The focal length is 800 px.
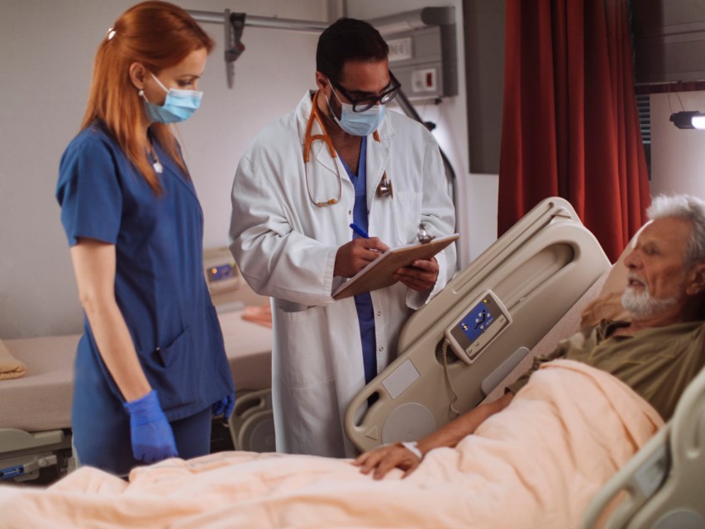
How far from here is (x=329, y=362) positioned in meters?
2.24

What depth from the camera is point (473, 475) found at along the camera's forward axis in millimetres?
1607

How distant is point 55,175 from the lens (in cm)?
315

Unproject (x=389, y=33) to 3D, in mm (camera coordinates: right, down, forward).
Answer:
(163, -1009, 3507)

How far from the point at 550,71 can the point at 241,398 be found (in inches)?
62.0

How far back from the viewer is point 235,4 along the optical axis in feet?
12.1

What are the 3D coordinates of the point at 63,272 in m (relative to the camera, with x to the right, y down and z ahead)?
(-1.16, 0.03, 3.22)

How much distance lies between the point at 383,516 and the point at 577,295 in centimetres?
105

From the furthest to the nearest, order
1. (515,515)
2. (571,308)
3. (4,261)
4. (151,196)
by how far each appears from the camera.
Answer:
(4,261) > (571,308) > (151,196) > (515,515)

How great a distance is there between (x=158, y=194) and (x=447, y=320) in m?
0.84

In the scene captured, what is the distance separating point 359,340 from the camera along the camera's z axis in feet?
7.32

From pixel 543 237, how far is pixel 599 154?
50 centimetres

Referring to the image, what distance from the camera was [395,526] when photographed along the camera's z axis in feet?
4.84

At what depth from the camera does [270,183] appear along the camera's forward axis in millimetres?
2164

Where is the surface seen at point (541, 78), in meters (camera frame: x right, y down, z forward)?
(0.60, -0.59, 2.55)

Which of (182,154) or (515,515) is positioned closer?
(515,515)

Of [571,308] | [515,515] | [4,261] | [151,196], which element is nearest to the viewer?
[515,515]

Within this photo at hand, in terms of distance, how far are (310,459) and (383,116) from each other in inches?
37.5

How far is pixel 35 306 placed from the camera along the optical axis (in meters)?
3.18

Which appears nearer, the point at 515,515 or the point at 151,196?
the point at 515,515

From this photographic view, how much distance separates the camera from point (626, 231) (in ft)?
8.46

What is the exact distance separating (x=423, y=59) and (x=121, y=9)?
1275 millimetres
